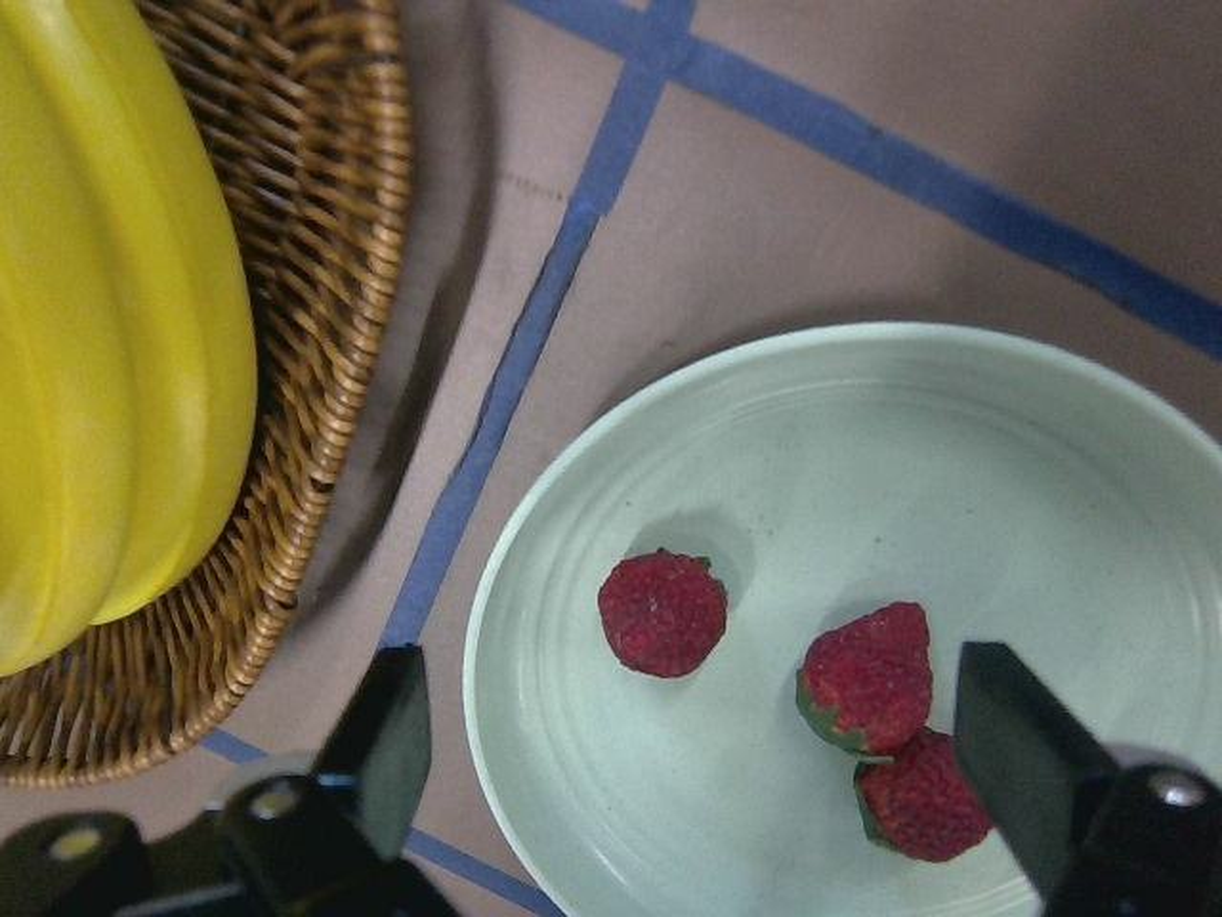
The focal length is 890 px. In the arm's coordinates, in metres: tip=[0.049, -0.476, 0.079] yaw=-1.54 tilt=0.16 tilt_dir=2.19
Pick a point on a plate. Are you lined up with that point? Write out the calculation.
Plate: pixel (982, 476)
Where the gripper would land: (713, 535)
Error right in the picture ≈ 0.061 m
Error up in the picture ≈ 0.018 m
Picture right, in the arm's axes = (cos(yaw), sin(yaw)) = (cos(-1.54), sin(-1.54)) = (0.031, -1.000)
Picture up, in the arm's axes = (-sin(yaw), cos(yaw)) = (1.000, 0.031)
Move = error right * picture right + error up * picture up = 0.061 * (0.031, -1.000) + 0.018 * (1.000, 0.031) = (0.020, -0.060) m
New position = tip + move = (0.049, -0.476) + (0.020, -0.060) = (0.069, -0.536) m
Length of the move = sqrt(0.020^2 + (-0.060)^2) = 0.063 m
Lined up (within 0.02 m)? 0.063 >= 0.02, so no
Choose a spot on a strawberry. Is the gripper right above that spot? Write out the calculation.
Strawberry: pixel (663, 602)
Where the gripper would land: (713, 535)
Error right in the picture ≈ -0.010 m
Error up in the picture ≈ -0.009 m
Picture right, in the arm's axes = (cos(yaw), sin(yaw)) = (cos(-1.54), sin(-1.54)) = (0.031, -1.000)
Picture up, in the arm's axes = (-sin(yaw), cos(yaw)) = (1.000, 0.031)
Move = error right * picture right + error up * picture up = -0.010 * (0.031, -1.000) + (-0.009) * (1.000, 0.031) = (-0.009, 0.010) m
New position = tip + move = (0.049, -0.476) + (-0.009, 0.010) = (0.040, -0.466) m
Length of the move = sqrt((-0.009)^2 + 0.010^2) = 0.013 m
Lined up (within 0.02 m)? 0.013 < 0.02, so yes
